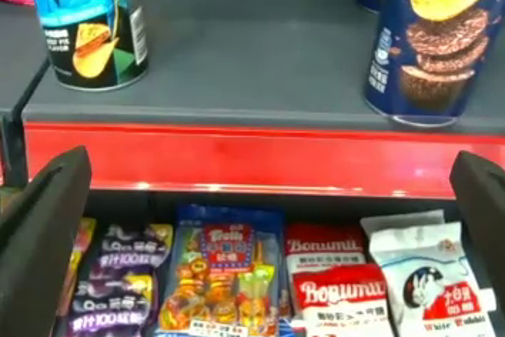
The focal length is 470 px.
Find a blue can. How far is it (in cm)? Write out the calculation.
Position in the image: (438, 20)
Opposite edges: (385, 0), (498, 29)
Apparent size = sqrt((498 - 385)^2 + (29 - 0)^2) = 117 px
True size ≈ 6.1 cm
Distance from the camera = focal length * true size / apparent size = 470 * 6.1 / 117 = 24.5 cm
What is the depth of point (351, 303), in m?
0.62
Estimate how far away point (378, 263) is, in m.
0.65
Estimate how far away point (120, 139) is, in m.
0.28
